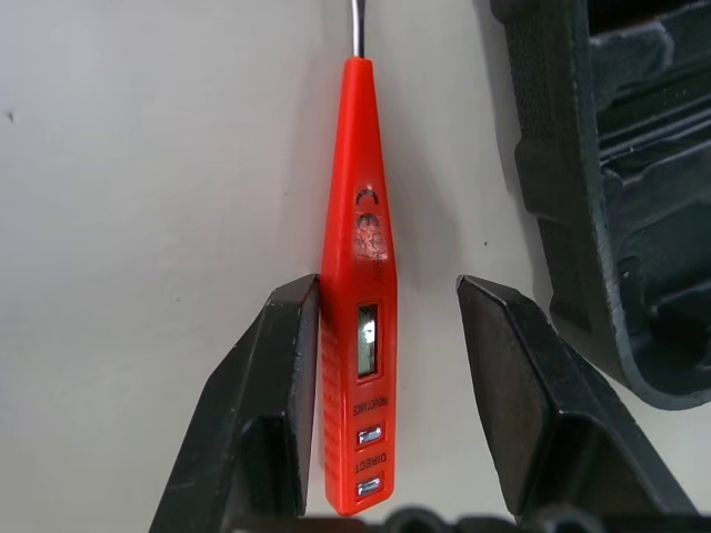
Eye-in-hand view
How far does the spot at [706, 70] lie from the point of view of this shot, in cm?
10.1
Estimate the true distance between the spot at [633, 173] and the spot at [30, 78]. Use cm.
11.9
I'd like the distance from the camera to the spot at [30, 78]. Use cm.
7.7
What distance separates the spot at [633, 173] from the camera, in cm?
9.3
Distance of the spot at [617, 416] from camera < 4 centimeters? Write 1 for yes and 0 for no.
0
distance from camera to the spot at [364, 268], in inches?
3.9
